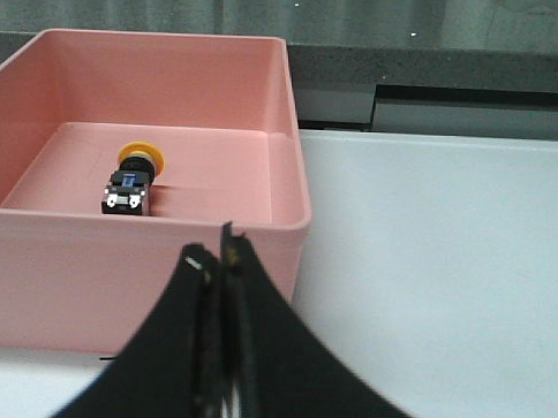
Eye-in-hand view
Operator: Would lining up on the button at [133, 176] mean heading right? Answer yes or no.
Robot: No.
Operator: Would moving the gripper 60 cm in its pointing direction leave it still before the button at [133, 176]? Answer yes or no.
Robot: No.
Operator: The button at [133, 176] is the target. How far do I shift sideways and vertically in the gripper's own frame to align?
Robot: 6.1 cm left / 11.1 cm down.
